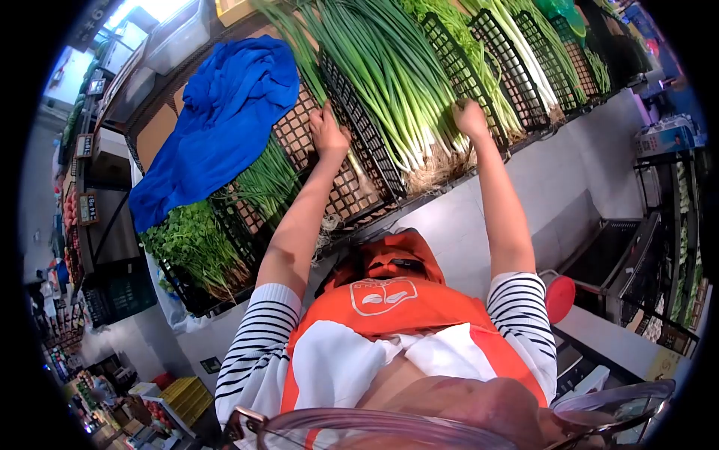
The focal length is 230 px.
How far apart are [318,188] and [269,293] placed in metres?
0.20

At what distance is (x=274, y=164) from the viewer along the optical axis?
46.8 centimetres

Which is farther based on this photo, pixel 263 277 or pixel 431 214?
pixel 431 214

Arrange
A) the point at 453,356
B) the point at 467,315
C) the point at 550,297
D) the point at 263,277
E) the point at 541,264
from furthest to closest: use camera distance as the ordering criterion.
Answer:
the point at 541,264 > the point at 550,297 > the point at 263,277 > the point at 467,315 > the point at 453,356

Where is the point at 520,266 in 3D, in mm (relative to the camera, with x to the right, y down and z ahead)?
(236, 62, 296)

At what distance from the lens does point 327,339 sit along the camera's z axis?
0.656ft

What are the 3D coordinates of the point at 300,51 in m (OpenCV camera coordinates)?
(-0.162, -0.417, 0.411)

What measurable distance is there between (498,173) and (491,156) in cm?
3.1

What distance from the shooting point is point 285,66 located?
0.41 m

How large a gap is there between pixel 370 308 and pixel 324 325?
7.0 centimetres

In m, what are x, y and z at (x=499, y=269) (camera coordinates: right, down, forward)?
(0.207, 0.067, 0.318)

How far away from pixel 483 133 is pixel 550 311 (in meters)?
1.37

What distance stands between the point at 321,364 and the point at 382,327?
0.07m

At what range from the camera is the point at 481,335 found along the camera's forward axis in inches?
8.05

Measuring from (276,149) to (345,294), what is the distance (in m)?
0.36

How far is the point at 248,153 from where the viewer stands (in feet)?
1.40

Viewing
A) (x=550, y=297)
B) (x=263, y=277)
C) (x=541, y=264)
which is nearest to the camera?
(x=263, y=277)

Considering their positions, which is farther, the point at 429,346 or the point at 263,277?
the point at 263,277

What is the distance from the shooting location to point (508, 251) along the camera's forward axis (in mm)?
309

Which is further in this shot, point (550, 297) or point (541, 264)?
point (541, 264)

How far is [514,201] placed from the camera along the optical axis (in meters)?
0.32

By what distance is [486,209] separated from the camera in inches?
14.15

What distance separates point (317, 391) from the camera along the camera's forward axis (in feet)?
0.52
